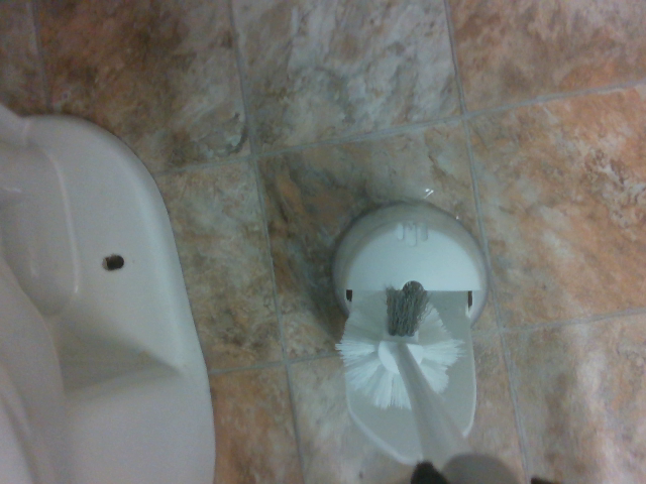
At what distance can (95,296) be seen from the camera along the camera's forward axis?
1.835ft

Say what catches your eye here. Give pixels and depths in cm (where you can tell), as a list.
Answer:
- tiled floor [344, 81]: 55.2 cm
- brush [391, 354]

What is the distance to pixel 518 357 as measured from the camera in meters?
0.530

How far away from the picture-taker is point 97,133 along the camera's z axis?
1.864 feet

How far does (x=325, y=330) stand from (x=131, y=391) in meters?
0.171

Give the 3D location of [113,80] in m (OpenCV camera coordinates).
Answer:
(-0.197, -0.147, 0.581)

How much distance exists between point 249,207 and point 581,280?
11.70 inches

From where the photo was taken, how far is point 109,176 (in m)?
0.560

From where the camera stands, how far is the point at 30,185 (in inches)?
21.03

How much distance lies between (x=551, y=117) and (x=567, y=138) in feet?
0.075

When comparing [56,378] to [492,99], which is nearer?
[56,378]

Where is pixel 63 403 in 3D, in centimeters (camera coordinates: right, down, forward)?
(-18.1, 11.7, 42.9)

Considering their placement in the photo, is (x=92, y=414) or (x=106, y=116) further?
(x=106, y=116)

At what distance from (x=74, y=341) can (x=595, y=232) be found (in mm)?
468

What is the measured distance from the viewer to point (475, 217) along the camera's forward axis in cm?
53.8

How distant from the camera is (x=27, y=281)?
1.760 ft

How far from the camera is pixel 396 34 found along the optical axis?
1.792ft
